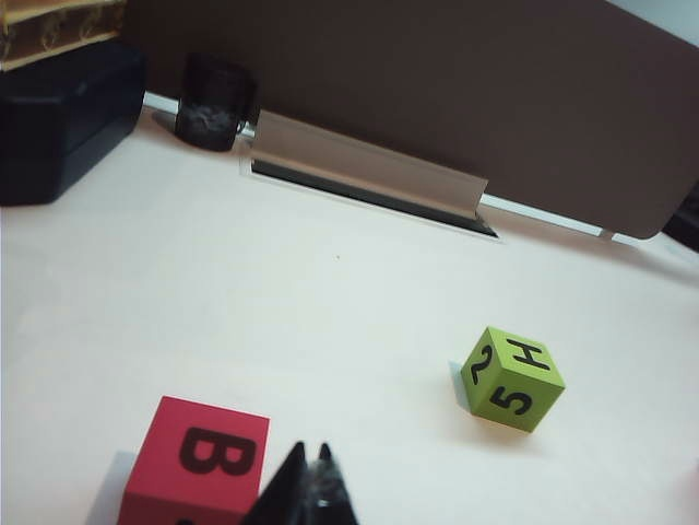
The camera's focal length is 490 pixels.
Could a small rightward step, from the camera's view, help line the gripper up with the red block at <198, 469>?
No
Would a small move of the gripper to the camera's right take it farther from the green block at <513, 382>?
No
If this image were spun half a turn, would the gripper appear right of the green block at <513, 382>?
Yes
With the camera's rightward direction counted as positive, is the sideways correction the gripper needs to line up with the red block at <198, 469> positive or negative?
Negative
